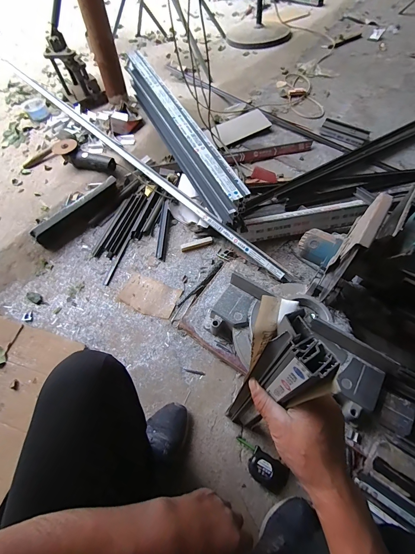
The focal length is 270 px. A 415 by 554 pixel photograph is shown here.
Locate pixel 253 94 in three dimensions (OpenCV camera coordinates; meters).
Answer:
(0.263, -1.039, 1.539)

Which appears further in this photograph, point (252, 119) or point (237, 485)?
point (252, 119)

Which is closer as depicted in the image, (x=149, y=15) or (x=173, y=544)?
(x=173, y=544)

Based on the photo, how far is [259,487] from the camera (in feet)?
2.216

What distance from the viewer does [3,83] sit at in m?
1.753

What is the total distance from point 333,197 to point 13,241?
1253 millimetres

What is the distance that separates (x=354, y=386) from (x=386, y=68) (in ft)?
6.574

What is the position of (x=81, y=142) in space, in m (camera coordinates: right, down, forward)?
(-0.617, -0.657, 1.316)

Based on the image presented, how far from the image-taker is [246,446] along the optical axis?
2.372 ft

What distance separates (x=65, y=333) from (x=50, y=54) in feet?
4.525

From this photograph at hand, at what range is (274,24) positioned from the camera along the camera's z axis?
1.817 metres

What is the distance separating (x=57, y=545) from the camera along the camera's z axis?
0.290 meters

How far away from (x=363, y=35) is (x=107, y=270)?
94.31 inches

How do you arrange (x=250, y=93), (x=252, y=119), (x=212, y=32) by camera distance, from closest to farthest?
(x=252, y=119)
(x=250, y=93)
(x=212, y=32)

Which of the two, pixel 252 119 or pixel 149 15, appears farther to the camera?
pixel 149 15

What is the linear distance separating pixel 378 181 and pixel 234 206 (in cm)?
71.4

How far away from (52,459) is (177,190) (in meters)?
1.025

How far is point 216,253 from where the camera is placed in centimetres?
103.2

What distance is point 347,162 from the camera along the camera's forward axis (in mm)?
1192

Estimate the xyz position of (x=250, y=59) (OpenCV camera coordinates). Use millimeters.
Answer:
(275, -1378, 1706)

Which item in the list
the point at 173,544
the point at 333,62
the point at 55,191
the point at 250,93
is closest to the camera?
the point at 173,544

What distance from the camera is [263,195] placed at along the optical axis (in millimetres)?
1124

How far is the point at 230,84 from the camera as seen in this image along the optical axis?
156.9 cm
